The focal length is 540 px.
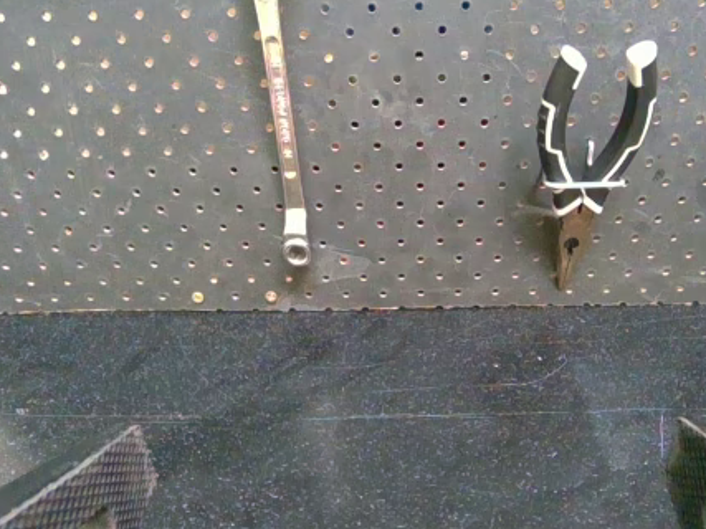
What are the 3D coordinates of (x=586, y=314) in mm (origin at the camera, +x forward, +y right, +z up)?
(357, 161, -35)

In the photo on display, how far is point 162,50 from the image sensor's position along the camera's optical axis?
12.21 inches

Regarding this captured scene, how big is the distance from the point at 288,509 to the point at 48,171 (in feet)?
0.841

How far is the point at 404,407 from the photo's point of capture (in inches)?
11.86

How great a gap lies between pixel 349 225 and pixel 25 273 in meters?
0.231

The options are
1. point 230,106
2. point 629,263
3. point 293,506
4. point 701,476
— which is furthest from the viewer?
point 629,263

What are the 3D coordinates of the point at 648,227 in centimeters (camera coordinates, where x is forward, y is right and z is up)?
(33.5, 19.4, 2.4)

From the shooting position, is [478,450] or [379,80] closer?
[478,450]

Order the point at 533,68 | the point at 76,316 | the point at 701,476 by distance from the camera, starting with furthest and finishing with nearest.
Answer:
the point at 76,316, the point at 533,68, the point at 701,476

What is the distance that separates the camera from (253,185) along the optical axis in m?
0.344

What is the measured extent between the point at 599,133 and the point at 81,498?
1.034 ft

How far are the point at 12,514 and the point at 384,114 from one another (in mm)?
278

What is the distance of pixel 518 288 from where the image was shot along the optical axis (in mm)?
363

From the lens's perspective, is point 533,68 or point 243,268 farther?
point 243,268

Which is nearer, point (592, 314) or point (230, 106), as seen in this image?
point (230, 106)

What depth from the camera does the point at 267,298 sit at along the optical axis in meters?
0.383

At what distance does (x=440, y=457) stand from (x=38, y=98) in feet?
1.011

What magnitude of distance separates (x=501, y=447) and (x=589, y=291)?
0.475ft

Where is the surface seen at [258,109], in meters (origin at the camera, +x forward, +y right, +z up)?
(0.321, -0.055, 0.092)

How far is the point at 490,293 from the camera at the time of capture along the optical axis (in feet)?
1.202

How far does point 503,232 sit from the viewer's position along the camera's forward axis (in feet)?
1.129

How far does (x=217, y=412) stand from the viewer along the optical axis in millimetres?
310

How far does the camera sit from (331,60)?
304 millimetres
